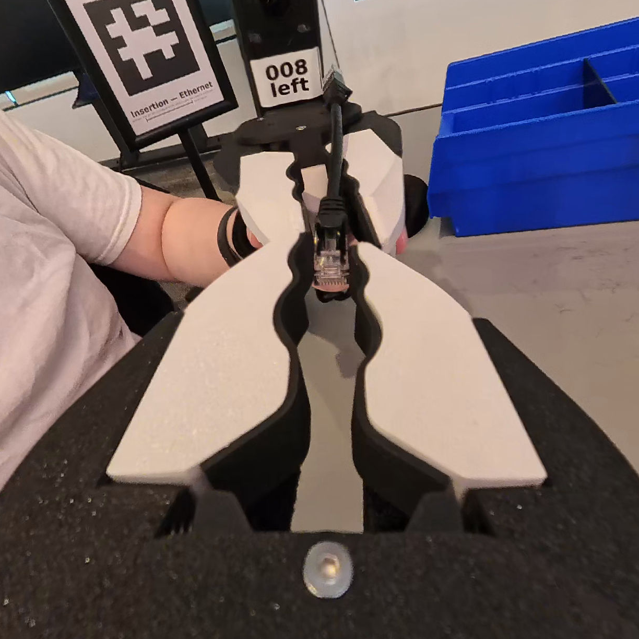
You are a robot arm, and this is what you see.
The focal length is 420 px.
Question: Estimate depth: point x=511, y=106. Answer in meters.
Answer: 0.446 m

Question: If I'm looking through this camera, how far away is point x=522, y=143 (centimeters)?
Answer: 29.0 cm

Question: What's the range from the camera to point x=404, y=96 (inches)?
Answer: 103.1 in

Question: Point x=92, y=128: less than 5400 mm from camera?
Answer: yes

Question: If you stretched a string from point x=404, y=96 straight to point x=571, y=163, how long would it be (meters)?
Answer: 2.726 m

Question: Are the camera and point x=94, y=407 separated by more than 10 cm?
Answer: no

